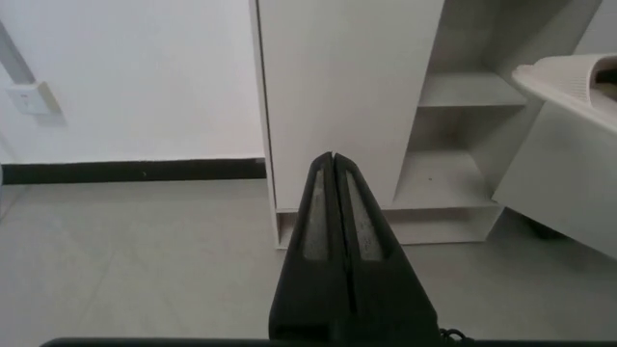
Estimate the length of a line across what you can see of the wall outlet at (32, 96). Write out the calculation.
Real size: about 6.3 cm
Edges: (31, 84), (35, 113)
Apparent size = sqrt((35 - 31)^2 + (113 - 84)^2) = 29 px
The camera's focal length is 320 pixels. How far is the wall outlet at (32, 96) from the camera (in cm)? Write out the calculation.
Depth = focal length * real size / apparent size = 320 * 6.3 / 29 = 69.5 cm
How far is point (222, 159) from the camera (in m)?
0.781
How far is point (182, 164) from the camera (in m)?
0.780
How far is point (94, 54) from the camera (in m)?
0.623
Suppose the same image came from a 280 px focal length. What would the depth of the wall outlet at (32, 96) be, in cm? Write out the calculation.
Depth = focal length * real size / apparent size = 280 * 6.3 / 29 = 60.8 cm
